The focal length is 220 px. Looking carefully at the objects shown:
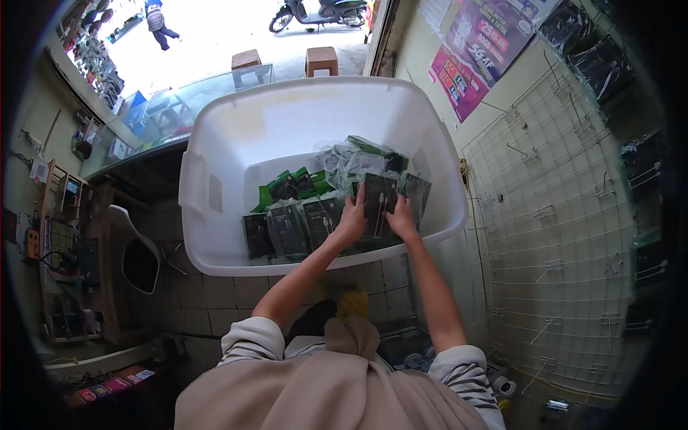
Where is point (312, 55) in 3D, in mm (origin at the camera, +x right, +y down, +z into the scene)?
(-276, -1428, 1711)

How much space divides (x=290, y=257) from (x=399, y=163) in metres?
0.51

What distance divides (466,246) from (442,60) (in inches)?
36.02

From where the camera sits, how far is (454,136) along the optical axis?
916mm

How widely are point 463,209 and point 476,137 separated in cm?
44.4

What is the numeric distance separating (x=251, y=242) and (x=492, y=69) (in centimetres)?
107.9

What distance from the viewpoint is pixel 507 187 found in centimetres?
63.1

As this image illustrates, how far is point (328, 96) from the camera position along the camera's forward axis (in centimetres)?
62.8

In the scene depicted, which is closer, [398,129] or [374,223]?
[374,223]

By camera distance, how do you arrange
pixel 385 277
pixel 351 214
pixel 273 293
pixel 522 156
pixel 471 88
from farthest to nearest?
pixel 385 277 → pixel 471 88 → pixel 522 156 → pixel 351 214 → pixel 273 293

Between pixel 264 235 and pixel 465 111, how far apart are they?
0.97 metres

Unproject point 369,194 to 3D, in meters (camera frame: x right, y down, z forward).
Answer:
(0.069, -0.032, 0.538)

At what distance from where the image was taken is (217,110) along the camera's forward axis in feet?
1.80

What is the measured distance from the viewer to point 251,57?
1668mm

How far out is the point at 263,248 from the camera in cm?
73.9

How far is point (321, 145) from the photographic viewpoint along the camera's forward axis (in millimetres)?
863

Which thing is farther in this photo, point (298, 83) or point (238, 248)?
point (238, 248)

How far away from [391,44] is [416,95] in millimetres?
1029

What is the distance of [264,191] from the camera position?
32.86 inches

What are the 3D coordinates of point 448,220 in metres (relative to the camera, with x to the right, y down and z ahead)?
(0.293, 0.037, 0.551)

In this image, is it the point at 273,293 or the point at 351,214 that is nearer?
the point at 273,293

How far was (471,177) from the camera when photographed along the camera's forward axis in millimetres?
834

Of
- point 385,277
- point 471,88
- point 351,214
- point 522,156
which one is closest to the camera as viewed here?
point 351,214
